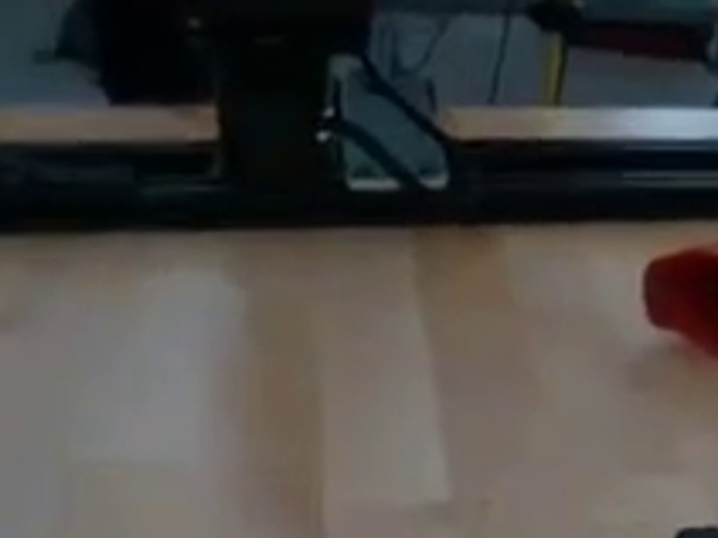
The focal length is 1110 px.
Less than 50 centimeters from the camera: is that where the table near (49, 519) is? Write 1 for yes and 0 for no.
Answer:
1
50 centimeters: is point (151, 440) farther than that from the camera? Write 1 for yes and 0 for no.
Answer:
0
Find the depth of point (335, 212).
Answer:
Roughly 57.0 centimeters
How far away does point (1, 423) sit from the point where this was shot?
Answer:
Roughly 42.8 centimeters
